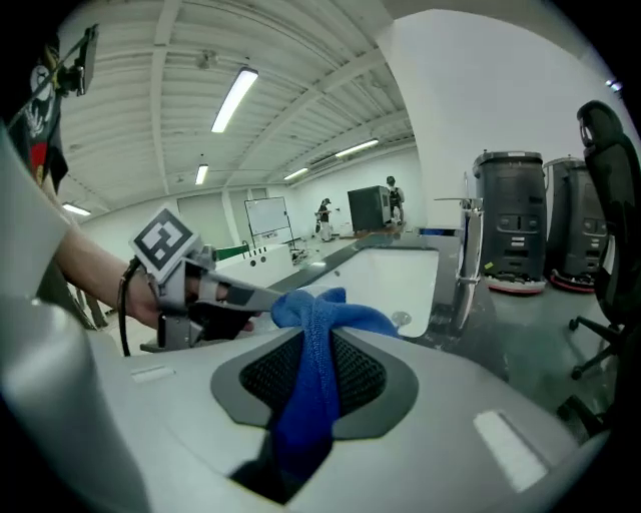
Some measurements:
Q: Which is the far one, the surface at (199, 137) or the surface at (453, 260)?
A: The surface at (199, 137)
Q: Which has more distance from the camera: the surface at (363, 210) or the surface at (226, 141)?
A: The surface at (226, 141)
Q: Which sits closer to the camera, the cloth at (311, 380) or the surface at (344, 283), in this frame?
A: The cloth at (311, 380)
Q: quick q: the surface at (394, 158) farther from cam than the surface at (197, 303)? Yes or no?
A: Yes
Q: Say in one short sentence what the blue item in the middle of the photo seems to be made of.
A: It seems to be made of soft, textured fabric.
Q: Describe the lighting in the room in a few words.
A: Bright, with overhead strip lights.
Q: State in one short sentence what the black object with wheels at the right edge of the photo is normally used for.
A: It is an office chair, normally used for sitting on.
